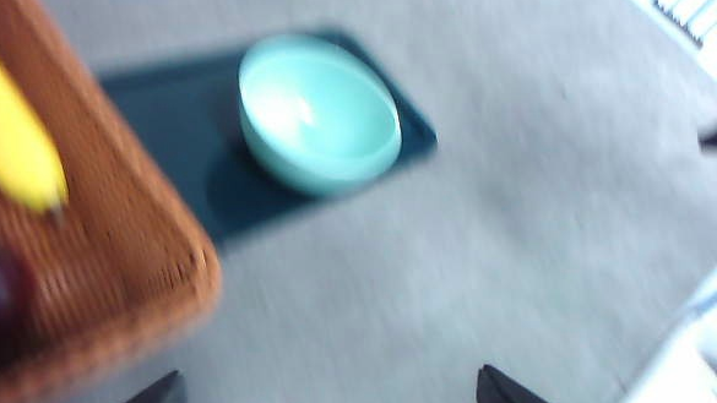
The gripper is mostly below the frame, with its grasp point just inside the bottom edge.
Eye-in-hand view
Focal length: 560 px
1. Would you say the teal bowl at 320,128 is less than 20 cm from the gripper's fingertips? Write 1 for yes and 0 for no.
0
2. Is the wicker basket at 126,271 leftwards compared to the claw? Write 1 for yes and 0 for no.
1
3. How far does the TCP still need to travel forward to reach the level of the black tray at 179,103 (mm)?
330 mm from the fingertips.
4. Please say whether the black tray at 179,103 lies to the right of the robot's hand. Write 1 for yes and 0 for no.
0
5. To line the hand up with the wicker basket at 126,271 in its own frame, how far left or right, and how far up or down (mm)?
Shift 122 mm left and 54 mm down.
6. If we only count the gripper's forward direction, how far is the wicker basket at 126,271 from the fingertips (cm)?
19.5 cm more.
